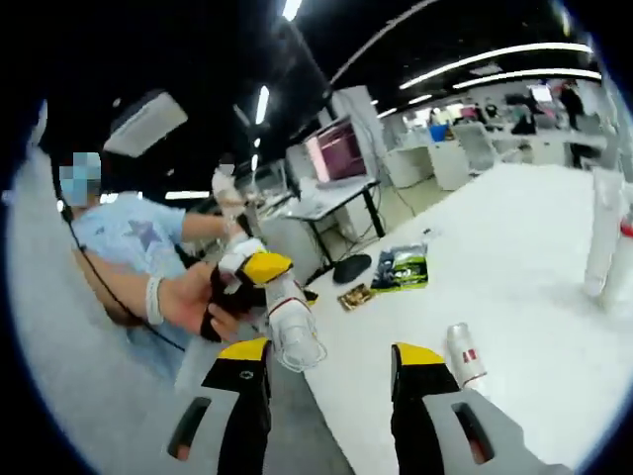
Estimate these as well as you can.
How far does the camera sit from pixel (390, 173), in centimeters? 336.2
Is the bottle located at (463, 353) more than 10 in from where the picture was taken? no
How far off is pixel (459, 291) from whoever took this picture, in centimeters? 28.5
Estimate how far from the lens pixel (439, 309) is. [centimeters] 27.5
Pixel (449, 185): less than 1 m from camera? no
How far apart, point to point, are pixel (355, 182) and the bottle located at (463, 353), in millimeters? 636
